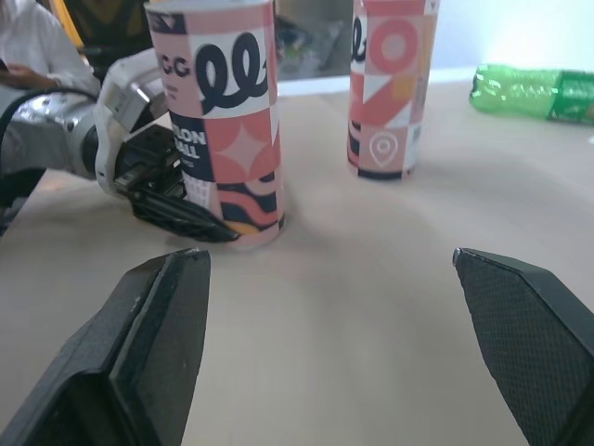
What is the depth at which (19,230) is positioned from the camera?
0.292m

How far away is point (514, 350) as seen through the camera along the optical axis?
0.247 feet

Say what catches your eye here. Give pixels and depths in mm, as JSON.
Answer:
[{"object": "held tube", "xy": [228, 120], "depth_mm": 207}, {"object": "seated person", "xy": [36, 46], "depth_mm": 1270}]

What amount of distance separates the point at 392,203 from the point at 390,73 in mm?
103

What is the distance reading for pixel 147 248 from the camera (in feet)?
0.867

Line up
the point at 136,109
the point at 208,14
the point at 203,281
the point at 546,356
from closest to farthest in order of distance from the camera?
the point at 546,356
the point at 203,281
the point at 208,14
the point at 136,109

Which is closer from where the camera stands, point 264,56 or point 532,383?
point 532,383

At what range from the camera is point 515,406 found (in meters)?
0.075

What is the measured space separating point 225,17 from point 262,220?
4.94 inches

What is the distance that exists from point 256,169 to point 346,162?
0.164 m

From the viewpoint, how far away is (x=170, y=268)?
76 millimetres

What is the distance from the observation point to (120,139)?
9.66 inches

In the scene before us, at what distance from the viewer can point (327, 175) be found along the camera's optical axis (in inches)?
13.80

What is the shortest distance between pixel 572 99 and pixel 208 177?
0.459 meters

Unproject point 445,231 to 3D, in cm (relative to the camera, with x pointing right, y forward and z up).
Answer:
(11.1, 26.9, -0.5)

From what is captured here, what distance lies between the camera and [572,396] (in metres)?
0.060

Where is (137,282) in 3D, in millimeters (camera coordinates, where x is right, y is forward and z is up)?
(-31, 71, -11)

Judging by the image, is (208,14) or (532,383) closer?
(532,383)
